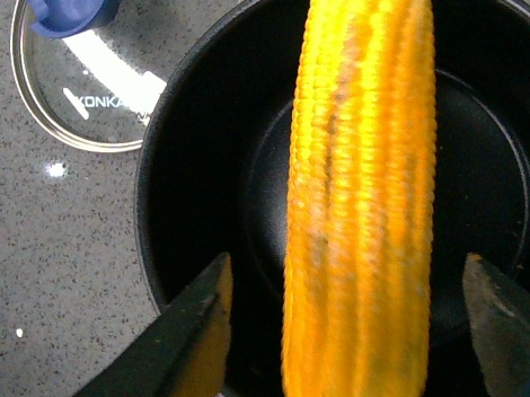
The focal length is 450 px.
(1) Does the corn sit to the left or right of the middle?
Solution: right
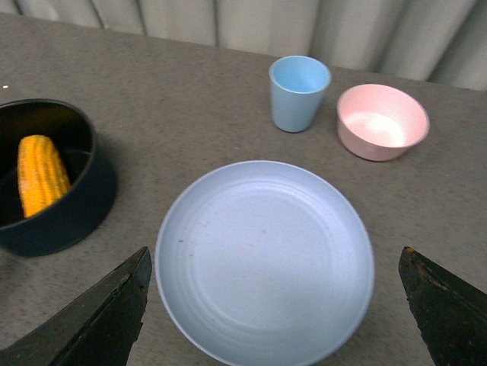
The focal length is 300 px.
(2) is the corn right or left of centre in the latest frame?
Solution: left
